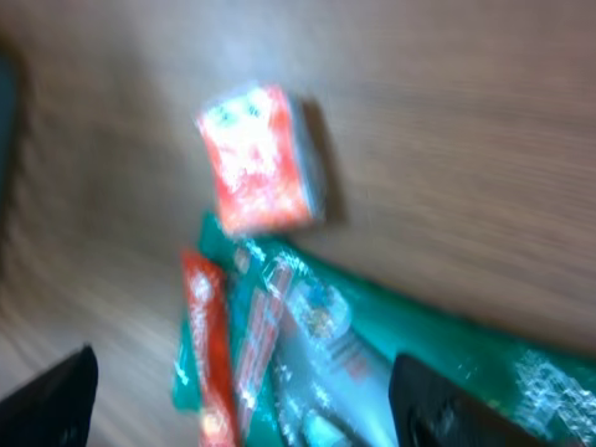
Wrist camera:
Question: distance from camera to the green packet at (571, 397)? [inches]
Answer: 6.4 inches.

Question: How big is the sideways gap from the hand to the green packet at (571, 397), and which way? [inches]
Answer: Right by 5.3 inches.

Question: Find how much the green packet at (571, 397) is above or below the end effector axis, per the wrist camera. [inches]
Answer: Down by 2.4 inches.

